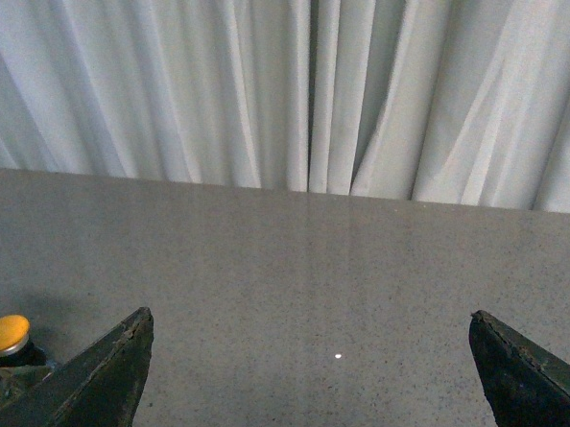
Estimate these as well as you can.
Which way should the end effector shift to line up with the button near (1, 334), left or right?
It's left for the button near (1, 334).
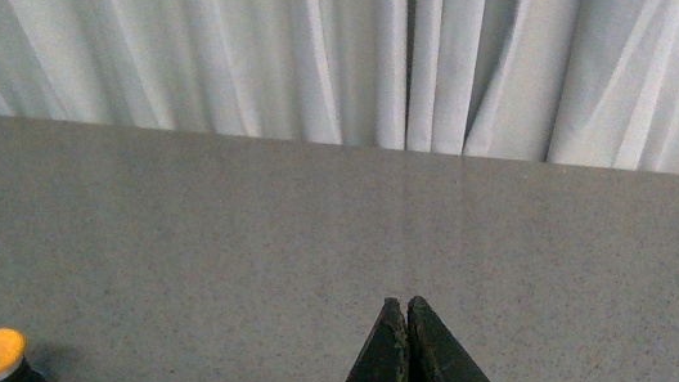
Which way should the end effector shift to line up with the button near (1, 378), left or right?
It's left for the button near (1, 378).
